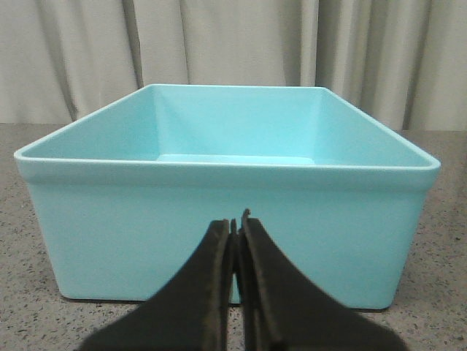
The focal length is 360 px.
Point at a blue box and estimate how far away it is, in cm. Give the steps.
Pixel: (128, 183)
Edge pixels: (29, 187), (423, 200)
Span in the image = √((423 - 29)² + (200 - 187)²) = 394 px
Real span ≈ 21.8 cm
Depth = focal length × real span / span in the image = 360 × 21.8 / 394 = 19.9 cm
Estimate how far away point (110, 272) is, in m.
0.224
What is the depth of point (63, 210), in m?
0.205
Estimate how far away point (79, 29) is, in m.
0.633
